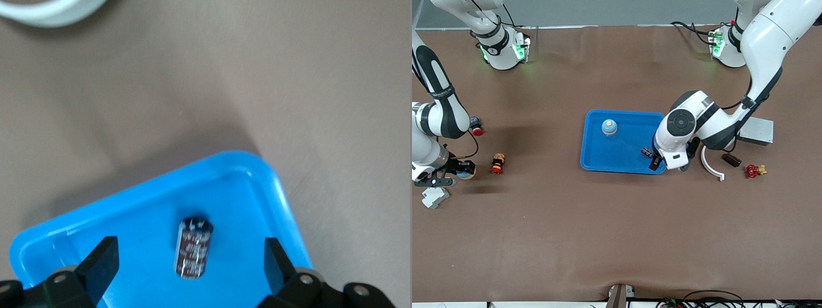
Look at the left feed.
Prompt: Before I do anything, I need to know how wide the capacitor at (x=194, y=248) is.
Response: 1.1 in

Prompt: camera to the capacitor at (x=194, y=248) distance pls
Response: 8.1 in

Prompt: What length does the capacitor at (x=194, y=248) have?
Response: 2.1 in

